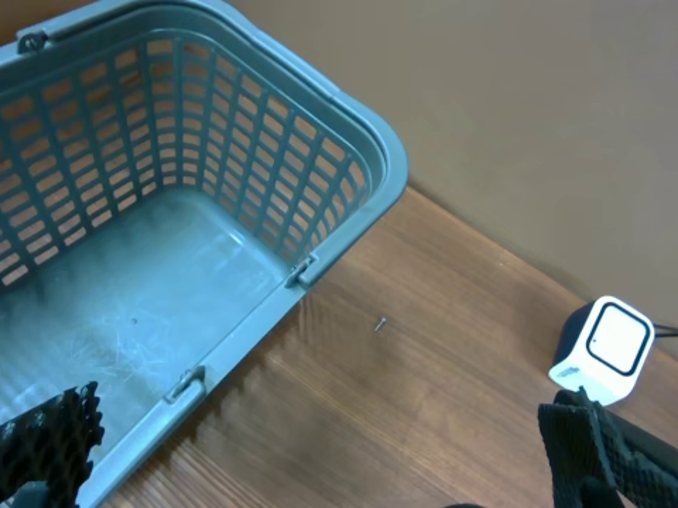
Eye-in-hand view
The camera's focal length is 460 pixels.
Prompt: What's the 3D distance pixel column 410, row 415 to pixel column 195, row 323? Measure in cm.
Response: Just about 28.2 centimeters.

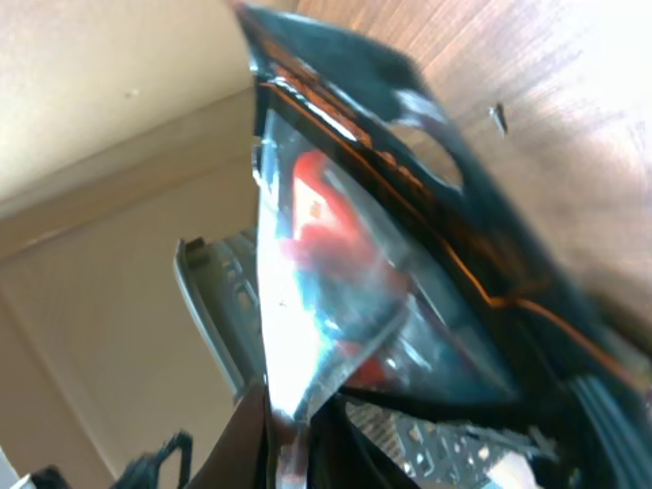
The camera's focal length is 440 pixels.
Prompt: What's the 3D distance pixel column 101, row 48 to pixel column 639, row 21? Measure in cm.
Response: Just about 47.4 centimeters.

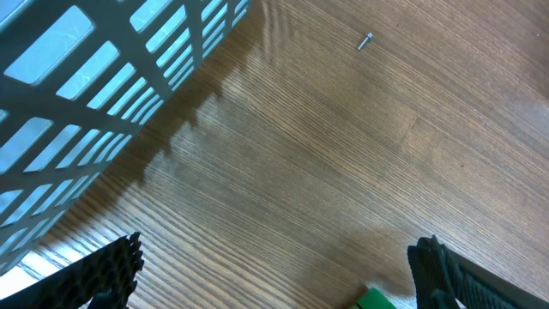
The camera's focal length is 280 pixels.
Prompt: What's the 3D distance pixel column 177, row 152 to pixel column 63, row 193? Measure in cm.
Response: Just about 10.5 centimeters.

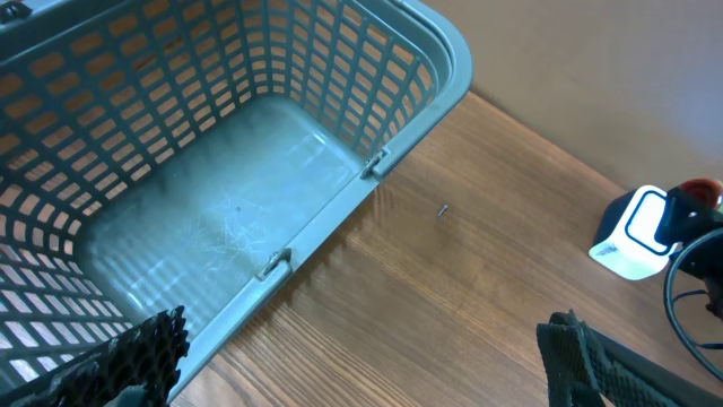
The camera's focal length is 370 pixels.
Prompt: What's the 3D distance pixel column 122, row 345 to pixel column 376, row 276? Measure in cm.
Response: Just about 45.9 centimeters.

